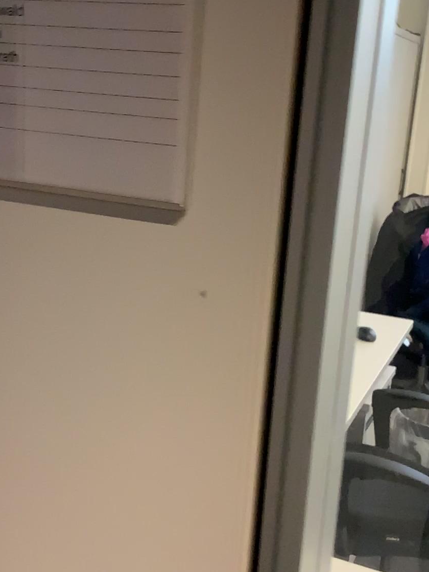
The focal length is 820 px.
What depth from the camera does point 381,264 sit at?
196 centimetres

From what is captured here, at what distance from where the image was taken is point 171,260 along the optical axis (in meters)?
0.46

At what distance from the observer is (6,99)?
492 mm

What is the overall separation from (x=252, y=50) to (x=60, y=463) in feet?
0.91

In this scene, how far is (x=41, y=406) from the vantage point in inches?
20.3

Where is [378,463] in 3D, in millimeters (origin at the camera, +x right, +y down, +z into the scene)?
(415, 450, 2099)

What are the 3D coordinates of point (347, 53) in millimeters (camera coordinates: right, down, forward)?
(65, -114, 400)

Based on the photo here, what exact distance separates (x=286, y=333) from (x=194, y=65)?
0.50 feet

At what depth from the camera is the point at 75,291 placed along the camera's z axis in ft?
1.60

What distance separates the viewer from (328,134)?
1.36 feet

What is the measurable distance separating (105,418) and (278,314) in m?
0.13

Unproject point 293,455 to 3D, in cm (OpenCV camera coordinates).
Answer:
(4, 10, 46)

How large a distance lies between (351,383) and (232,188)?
0.66m

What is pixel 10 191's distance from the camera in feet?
1.64

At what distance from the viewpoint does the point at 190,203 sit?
449 millimetres

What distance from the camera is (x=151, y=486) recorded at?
0.49 m
